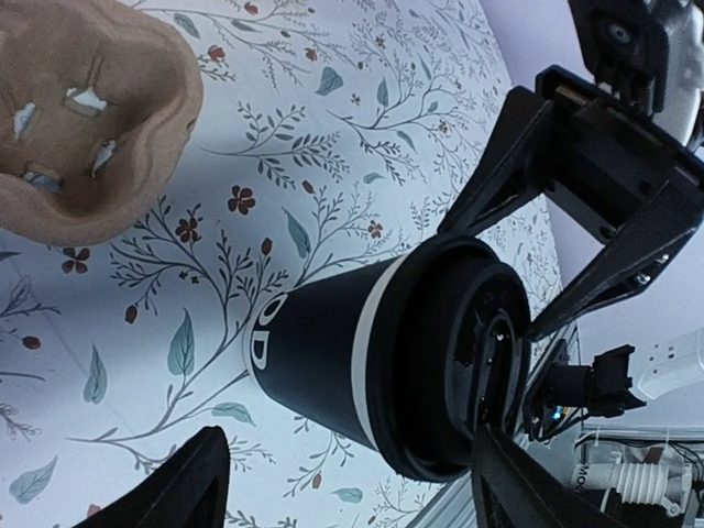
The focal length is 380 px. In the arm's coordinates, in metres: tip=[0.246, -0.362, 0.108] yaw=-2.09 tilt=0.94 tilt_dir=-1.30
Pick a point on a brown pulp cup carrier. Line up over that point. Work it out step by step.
Brown pulp cup carrier: pixel (101, 85)
Spot straight below the gripper: (203, 390)
Offset right in the image ~ -0.070 m
Offset up in the image ~ 0.136 m
Image right, in the arm's axes = (cos(yaw), sin(yaw)) = (cos(-2.09), sin(-2.09)) = (-0.496, -0.868)
Image up, in the arm's axes = (-sin(yaw), cos(yaw)) = (0.868, -0.496)
Move = offset right * image right + offset up * image up = -0.070 * (-0.496, -0.868) + 0.136 * (0.868, -0.496) = (0.153, -0.007) m
New position = tip + move = (0.246, -0.362) + (0.153, -0.007) = (0.399, -0.369) m
Distance to move = sqrt(0.153**2 + (-0.007)**2) = 0.153 m
Lined up before moving (within 0.02 m)? 0.153 >= 0.02, so no
